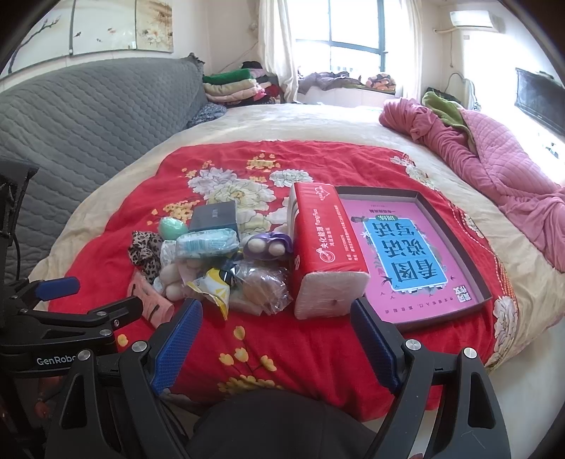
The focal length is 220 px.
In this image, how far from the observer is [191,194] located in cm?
51.3

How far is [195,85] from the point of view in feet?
4.282

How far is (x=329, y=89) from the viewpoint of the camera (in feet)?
7.693

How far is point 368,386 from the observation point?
0.190m

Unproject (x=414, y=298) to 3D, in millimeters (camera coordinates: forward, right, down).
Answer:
(258, 191, 80)

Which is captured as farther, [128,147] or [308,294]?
[128,147]

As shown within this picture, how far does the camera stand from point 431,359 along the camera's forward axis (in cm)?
6.0

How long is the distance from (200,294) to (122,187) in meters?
0.565

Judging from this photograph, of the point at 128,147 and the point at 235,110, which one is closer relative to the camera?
the point at 128,147

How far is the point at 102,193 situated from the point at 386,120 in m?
1.410

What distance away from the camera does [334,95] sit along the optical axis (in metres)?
2.387

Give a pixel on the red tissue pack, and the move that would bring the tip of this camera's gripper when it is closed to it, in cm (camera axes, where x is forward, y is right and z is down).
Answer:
[324,248], offset (9.8, 4.8, -3.0)

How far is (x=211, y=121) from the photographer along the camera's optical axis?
1.181 metres

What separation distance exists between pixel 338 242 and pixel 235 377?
19.5 cm

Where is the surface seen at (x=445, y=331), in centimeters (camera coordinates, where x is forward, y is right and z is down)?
(20.8, 22.1, 11.9)

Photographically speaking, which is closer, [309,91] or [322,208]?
[322,208]

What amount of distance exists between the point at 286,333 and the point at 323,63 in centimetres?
380.8

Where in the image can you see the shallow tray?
(442, 238)

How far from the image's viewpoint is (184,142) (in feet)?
2.855
